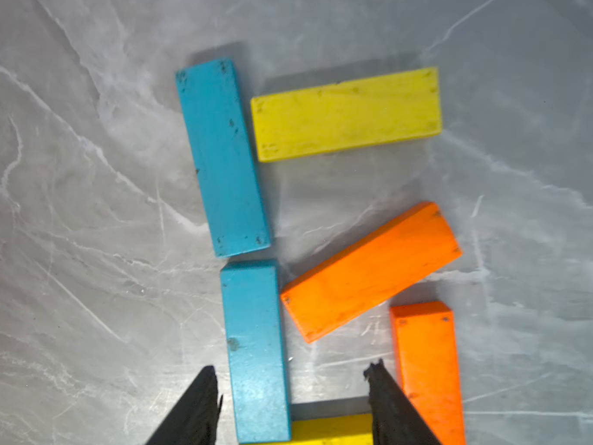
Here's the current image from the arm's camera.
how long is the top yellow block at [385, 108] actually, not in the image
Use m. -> It comes to about 0.090 m.
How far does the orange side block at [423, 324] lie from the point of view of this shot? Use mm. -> That's 150 mm.
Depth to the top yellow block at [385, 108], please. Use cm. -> 14.1 cm from the camera.
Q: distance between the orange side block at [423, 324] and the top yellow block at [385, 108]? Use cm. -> My estimate is 10.2 cm.
